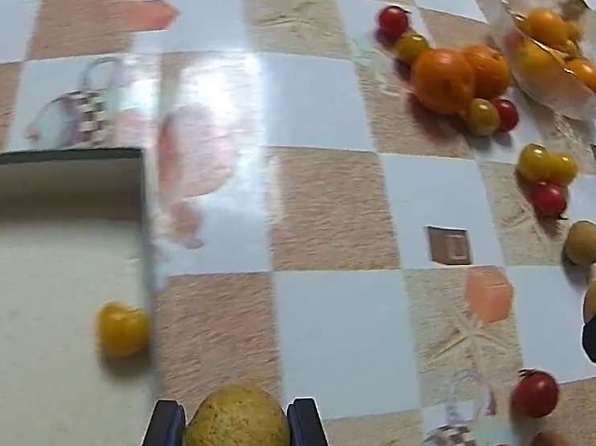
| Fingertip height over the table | 6.7 cm. |
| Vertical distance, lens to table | 20.1 cm. |
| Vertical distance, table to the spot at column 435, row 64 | 3.1 cm. |
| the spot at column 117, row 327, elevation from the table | 1.8 cm. |
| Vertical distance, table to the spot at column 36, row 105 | 0.0 cm. |
